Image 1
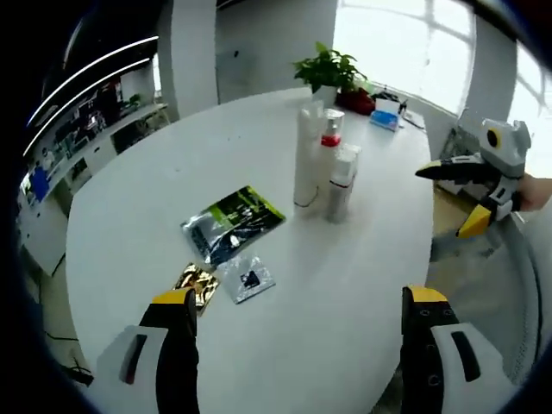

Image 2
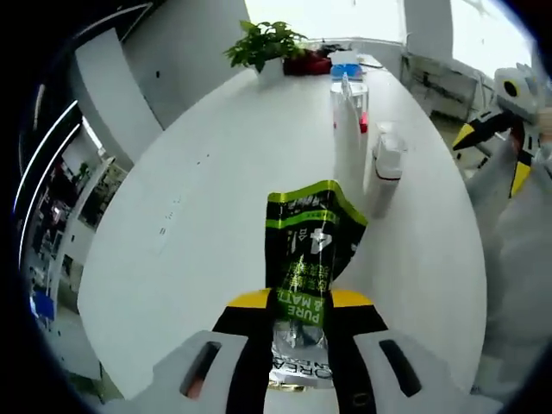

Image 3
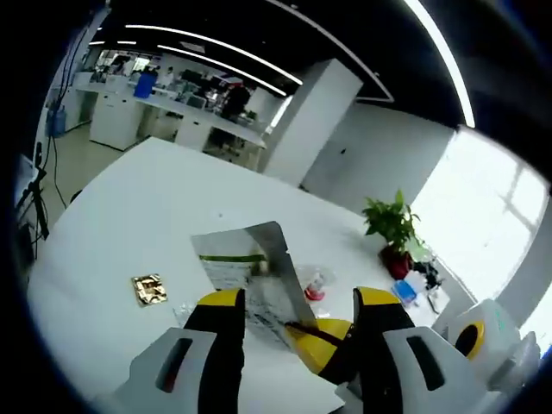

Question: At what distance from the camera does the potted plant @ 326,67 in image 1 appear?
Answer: 71.6cm

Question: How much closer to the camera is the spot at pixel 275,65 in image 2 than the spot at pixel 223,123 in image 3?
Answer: 167.2cm

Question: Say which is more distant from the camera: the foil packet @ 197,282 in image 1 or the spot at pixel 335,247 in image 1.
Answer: The spot at pixel 335,247 in image 1

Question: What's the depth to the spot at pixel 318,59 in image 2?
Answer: 64.0cm

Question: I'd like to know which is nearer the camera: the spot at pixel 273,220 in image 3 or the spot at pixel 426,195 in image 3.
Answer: The spot at pixel 273,220 in image 3

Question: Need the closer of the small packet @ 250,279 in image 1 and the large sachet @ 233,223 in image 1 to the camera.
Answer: The small packet

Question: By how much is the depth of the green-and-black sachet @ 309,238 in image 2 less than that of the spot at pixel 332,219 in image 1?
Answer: 19.3cm

